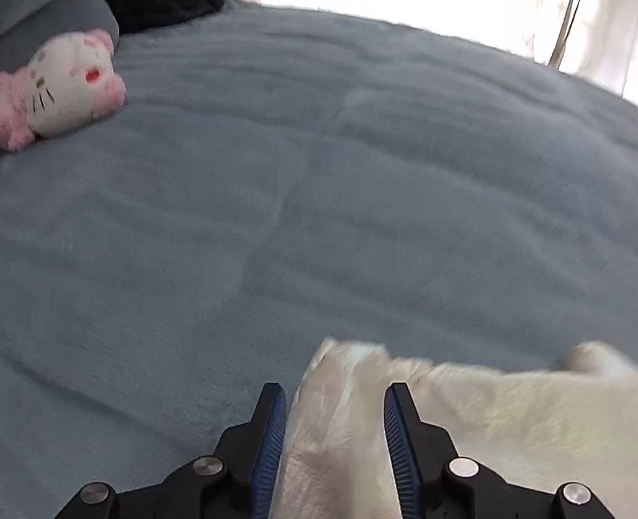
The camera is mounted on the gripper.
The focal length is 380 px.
### whats closer to the camera the point at x=236, y=147 or the point at x=435, y=93
Reply in plain English.
Comparing how far the point at x=236, y=147 and the point at x=435, y=93 are from the camera, the nearer is the point at x=236, y=147.

### Is the distance from the camera to the point at x=133, y=444 greater than the distance to the point at x=604, y=199?
No.

### Let me know the depth of the point at x=111, y=437. No need to be exact. Reply in plain English.
The point at x=111, y=437 lies at roughly 7 inches from the camera.

### Which is the far one, the point at x=82, y=332 or the point at x=373, y=115? Reply in plain English.
Of the two, the point at x=82, y=332 and the point at x=373, y=115, the farther is the point at x=373, y=115.

### how far is it the point at x=373, y=115 to the point at x=111, y=437
No need to be exact. Reply in plain English.
The real-world distance between the point at x=373, y=115 and the point at x=111, y=437 is approximately 16 inches.

### Estimate, in the real 3D scene, the distance from the point at x=604, y=199 to the point at x=82, y=332. No need to be exact. Reply in plain English.
The real-world distance between the point at x=604, y=199 and the point at x=82, y=332 is approximately 22 inches.

